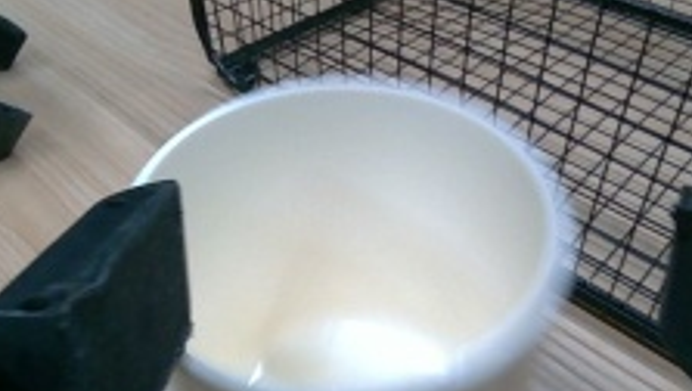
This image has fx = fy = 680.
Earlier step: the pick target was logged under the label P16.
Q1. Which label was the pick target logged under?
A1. Label P16

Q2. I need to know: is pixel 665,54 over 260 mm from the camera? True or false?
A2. True.

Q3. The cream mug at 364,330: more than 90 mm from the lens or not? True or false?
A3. True.

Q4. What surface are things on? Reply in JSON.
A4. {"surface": "light wood-grain surface"}

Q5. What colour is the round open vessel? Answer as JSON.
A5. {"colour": "white"}

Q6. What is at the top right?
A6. It is a black wire mesh basket.

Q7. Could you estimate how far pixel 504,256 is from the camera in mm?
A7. Roughly 160 mm from the viewpoint.

